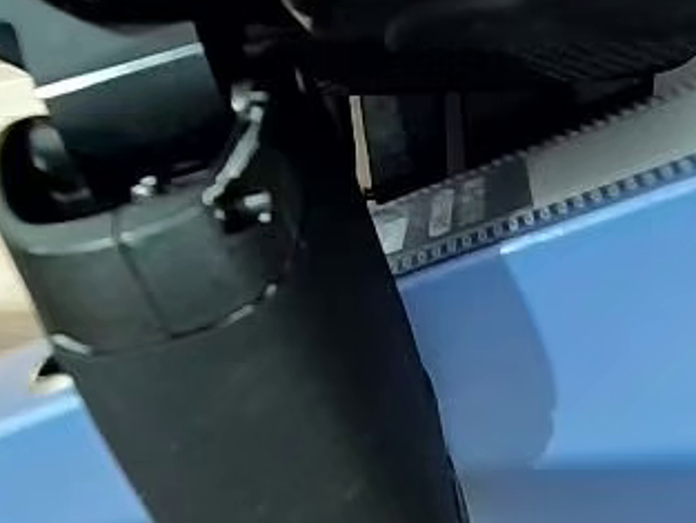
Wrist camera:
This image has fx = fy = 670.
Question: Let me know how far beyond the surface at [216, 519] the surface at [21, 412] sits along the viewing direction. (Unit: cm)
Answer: Approx. 3.3 centimeters.

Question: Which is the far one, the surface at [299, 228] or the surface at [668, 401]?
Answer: The surface at [668, 401].

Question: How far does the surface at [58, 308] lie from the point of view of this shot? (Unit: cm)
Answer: Approx. 6.4 centimeters.

